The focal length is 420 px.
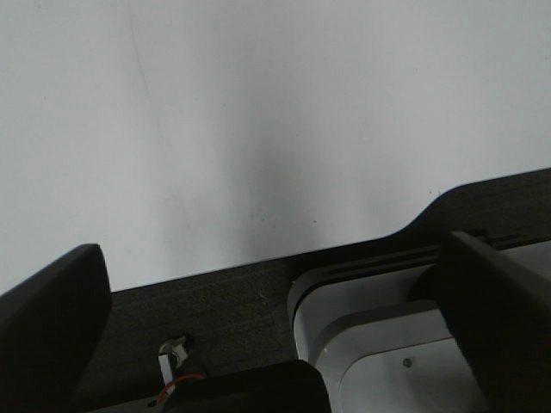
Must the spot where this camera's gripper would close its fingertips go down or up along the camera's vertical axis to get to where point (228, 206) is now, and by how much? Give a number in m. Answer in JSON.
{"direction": "up", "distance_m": 0.021}

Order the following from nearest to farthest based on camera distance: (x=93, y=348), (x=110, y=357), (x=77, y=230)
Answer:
(x=93, y=348)
(x=77, y=230)
(x=110, y=357)

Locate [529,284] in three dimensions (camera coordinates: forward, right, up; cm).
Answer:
(9.0, 5.4, -2.0)

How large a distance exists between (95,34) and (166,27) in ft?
0.136

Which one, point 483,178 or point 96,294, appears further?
point 483,178

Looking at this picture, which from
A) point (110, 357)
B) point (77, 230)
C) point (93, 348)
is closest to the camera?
point (93, 348)

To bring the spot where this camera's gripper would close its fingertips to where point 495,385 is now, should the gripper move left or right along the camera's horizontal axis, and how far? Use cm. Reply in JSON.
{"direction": "right", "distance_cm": 5.1}

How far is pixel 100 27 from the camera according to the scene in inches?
10.03

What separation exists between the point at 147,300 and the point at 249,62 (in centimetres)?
90.7

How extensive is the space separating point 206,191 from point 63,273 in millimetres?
159

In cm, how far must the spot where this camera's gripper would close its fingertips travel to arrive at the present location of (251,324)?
98.3

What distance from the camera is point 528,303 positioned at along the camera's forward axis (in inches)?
3.40

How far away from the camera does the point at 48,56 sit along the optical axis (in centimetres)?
25.3

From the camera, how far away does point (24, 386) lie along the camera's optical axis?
0.080 m

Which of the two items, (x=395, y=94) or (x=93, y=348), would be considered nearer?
(x=93, y=348)

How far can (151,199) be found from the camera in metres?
0.254

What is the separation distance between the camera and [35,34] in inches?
9.95

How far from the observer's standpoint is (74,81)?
9.97 inches

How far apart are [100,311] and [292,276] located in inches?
37.80

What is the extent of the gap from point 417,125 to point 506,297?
185mm

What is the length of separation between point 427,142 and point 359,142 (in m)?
0.042

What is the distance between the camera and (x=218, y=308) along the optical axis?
1.048 meters

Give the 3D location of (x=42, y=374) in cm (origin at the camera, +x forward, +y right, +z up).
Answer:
(8.7, -4.7, -3.8)

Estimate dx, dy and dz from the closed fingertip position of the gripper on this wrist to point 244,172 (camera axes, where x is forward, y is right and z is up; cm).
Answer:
(13.6, -1.8, 4.1)

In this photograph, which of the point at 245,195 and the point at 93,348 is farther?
the point at 245,195

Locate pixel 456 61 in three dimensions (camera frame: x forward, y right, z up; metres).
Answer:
(0.265, 0.113, 0.078)

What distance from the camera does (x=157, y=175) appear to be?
25.4 cm
